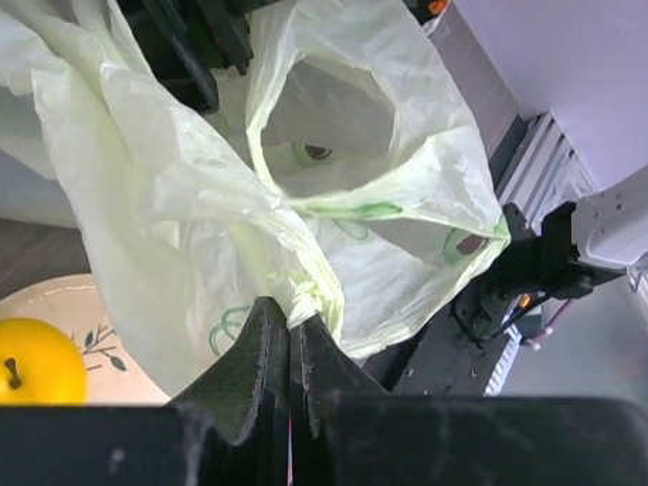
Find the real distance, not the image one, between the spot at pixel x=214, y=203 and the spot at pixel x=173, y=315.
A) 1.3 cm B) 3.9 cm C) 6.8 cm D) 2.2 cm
B
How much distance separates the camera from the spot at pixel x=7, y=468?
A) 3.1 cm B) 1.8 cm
A
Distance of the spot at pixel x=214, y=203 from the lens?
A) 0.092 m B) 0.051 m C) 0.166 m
C
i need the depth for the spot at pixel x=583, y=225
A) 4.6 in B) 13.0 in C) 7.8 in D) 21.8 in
D
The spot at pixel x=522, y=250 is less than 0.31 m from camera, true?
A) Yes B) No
B
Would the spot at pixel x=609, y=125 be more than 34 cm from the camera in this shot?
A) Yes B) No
A
